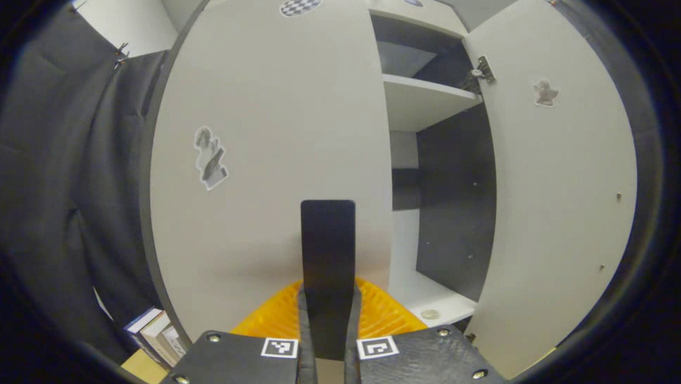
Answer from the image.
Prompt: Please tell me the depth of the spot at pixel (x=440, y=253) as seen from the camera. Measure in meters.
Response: 0.194 meters

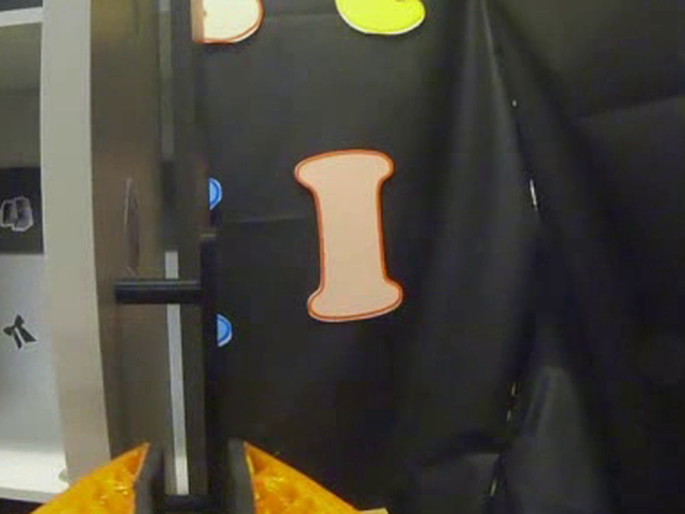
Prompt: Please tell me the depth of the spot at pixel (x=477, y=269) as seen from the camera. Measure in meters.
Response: 1.019 meters

